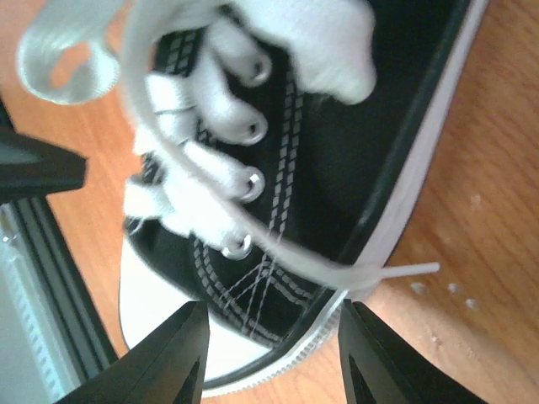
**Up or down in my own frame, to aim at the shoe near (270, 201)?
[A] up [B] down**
[A] up

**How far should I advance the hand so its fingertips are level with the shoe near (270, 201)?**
0.4 inches

